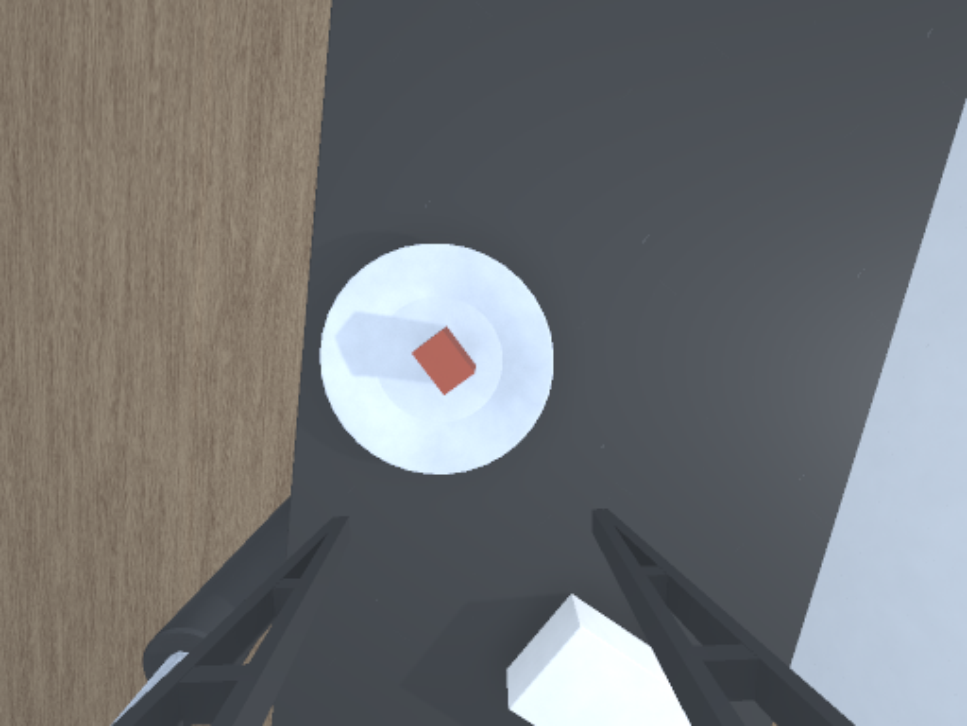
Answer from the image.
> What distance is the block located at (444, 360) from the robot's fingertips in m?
Around 0.239 m to the block located at (444, 360).
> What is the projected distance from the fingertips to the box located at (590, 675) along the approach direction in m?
0.235 m or so.
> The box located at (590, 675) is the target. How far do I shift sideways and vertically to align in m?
That's 0.111 m right and 0.284 m down.
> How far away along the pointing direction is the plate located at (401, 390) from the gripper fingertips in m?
0.279 m.
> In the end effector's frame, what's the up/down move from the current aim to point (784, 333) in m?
Shift 0.031 m up to line up.
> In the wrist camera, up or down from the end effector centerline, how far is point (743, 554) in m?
Around 0.189 m down, I think.
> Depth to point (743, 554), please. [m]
0.430 m or so.
